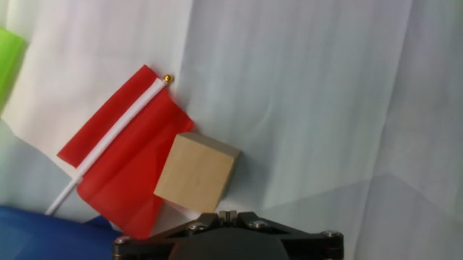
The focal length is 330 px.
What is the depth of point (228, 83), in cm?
34.6
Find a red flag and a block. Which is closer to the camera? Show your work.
Red flag: at (116, 187), depth ~ 35.5 cm
Block: at (201, 161), depth ~ 29.3 cm
Depths: 29.3 < 35.5
Closer to the camera: block
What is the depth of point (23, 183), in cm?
37.3
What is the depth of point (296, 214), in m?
0.35
